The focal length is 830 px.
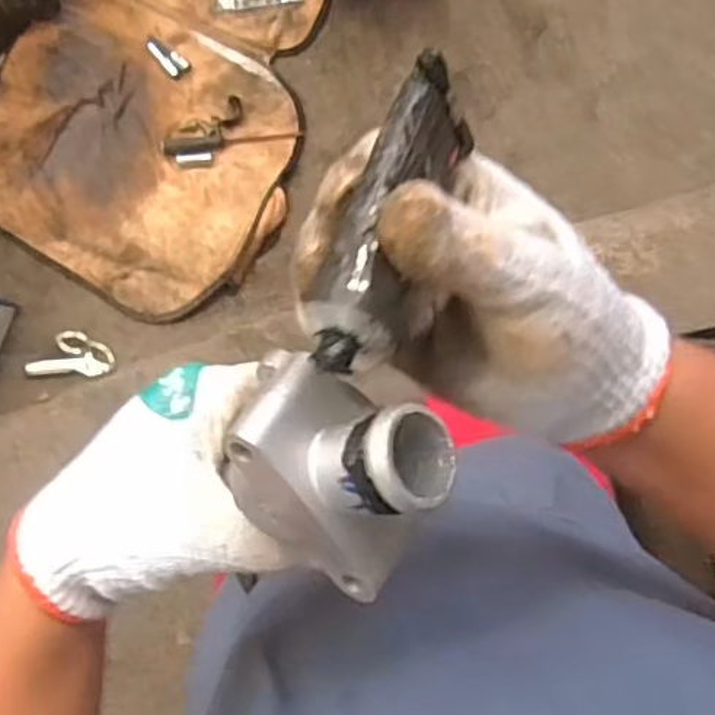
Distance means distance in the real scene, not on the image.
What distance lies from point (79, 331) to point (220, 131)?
1.444 ft

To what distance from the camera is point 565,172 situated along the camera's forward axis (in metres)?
1.538

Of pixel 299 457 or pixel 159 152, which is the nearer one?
pixel 299 457

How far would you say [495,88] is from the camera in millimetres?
1509

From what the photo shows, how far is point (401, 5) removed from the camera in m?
1.496

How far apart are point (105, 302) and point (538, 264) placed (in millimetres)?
1284

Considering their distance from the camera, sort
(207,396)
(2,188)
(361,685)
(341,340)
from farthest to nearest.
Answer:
(2,188), (361,685), (207,396), (341,340)

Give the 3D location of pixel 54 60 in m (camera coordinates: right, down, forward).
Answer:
(-0.552, -0.541, 1.443)

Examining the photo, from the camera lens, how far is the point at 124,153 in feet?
4.750

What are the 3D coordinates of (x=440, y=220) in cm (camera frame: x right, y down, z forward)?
(2.4, -4.1, 24.8)

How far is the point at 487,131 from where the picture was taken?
153.2 centimetres

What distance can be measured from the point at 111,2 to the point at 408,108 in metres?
1.378

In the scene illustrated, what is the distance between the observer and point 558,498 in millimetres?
606

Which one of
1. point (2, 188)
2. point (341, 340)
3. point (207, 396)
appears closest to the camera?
point (341, 340)

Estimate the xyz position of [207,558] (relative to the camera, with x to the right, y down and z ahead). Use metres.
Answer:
(-0.056, 0.074, 0.312)

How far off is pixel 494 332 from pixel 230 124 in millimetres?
1276

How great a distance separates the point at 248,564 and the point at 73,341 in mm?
1233

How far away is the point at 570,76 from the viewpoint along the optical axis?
1.487 m

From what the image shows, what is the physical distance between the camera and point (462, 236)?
25.8 centimetres

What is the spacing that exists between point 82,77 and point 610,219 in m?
0.976

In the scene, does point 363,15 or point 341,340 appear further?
point 363,15

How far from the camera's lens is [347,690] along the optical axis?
0.366 metres

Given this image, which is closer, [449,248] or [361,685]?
[449,248]
